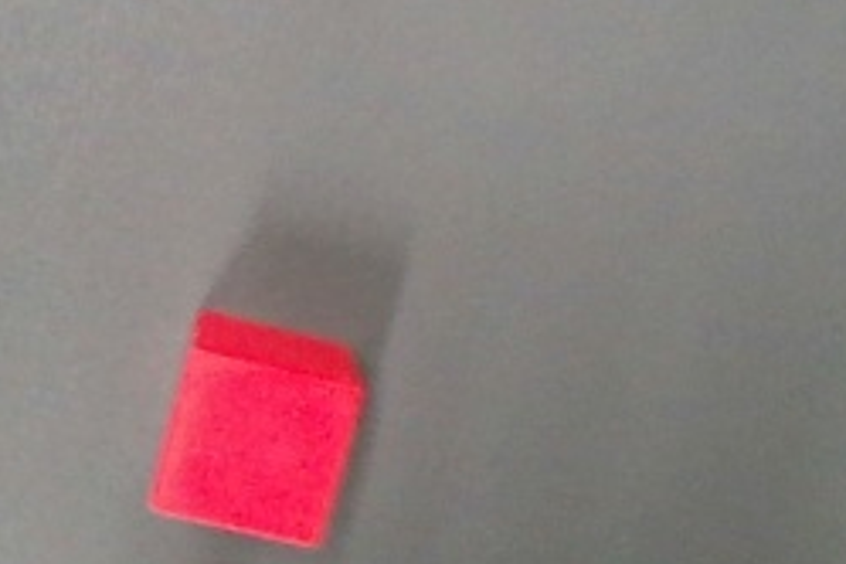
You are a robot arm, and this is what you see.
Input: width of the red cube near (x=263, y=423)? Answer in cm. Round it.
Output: 3 centimetres
